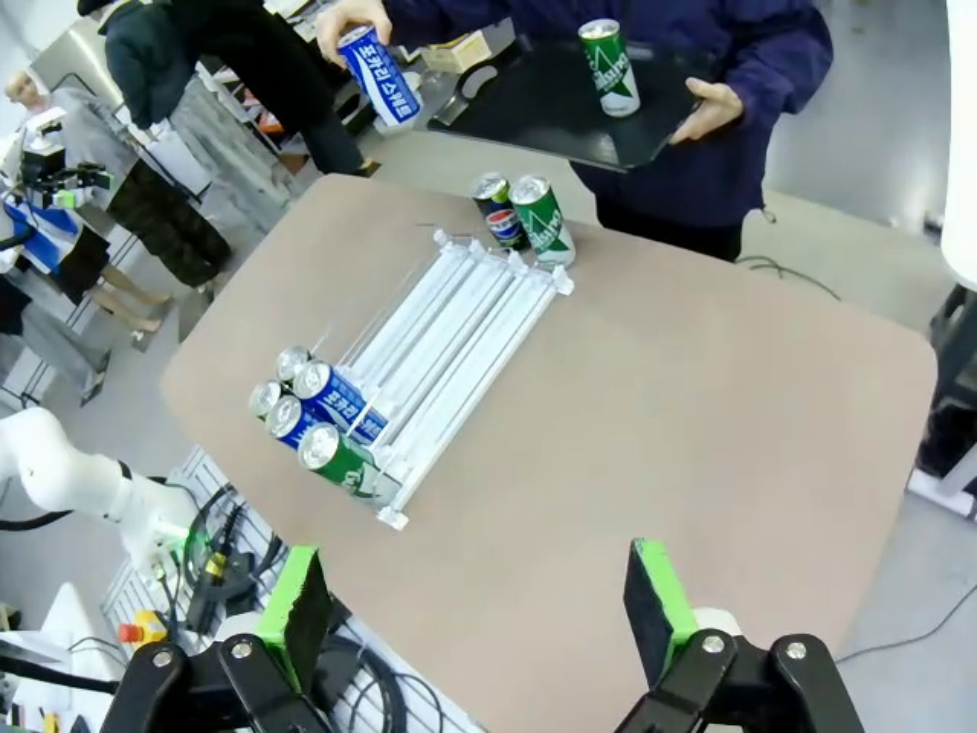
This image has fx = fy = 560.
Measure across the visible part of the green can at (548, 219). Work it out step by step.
Actual span ≈ 5.0 cm
Opposite edges: (526, 230), (562, 213)
Span in pixels = √((562 - 526)² + (230 - 213)²) = 40 px
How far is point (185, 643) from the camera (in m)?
0.81
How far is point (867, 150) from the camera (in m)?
1.68
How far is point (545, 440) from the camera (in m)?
0.62
